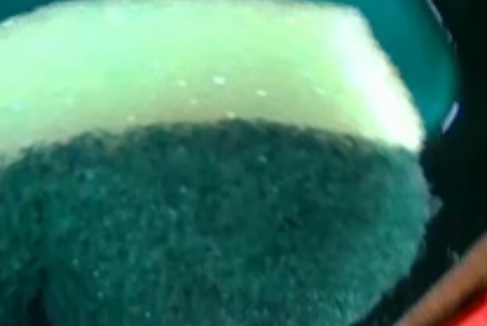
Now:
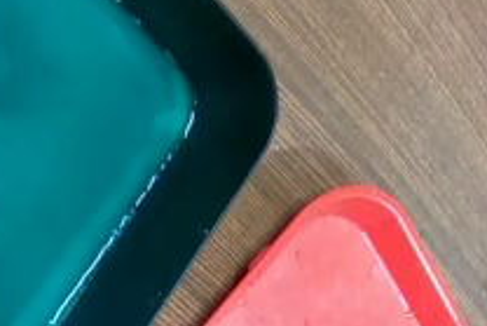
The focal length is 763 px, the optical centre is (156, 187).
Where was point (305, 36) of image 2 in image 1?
out of view
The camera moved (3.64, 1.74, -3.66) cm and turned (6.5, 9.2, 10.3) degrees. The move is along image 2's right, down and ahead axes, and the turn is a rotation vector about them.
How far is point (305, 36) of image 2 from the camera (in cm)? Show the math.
Match in image 1: out of view, so can't triangulate
Depth by eye ≈ 31.5 cm
